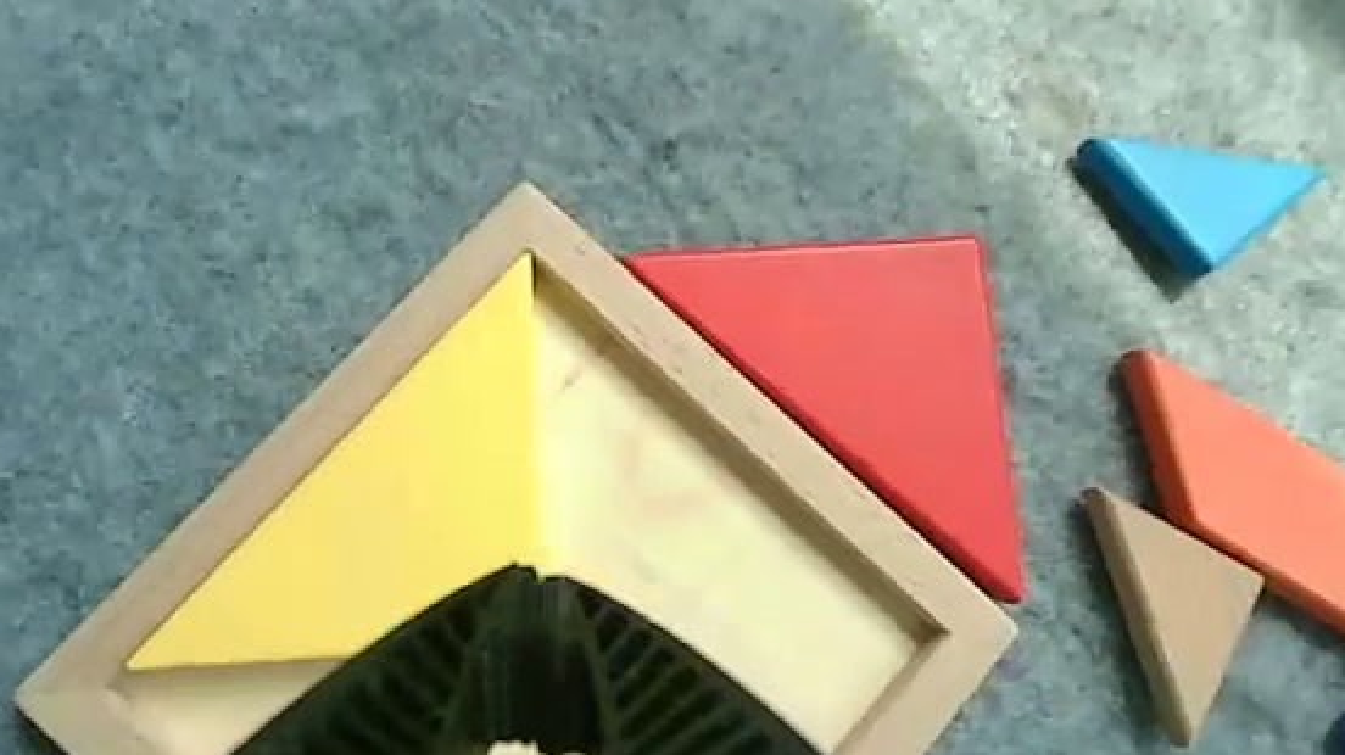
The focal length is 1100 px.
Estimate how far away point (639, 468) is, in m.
0.201
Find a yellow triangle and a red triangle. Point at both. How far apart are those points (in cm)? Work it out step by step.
Yellow triangle: pixel (378, 522), depth ≈ 18.8 cm
Red triangle: pixel (878, 366), depth ≈ 20.3 cm
Gap in the image plane ≈ 9.3 cm
Depth gap = 20.3 − 18.8 = 1.5 cm
Distance = √(gap in the image plane² + depth gap²) = √(9.3² + 1.5²) = 9.4 cm
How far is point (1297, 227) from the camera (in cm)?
22.6
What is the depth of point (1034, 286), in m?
0.217
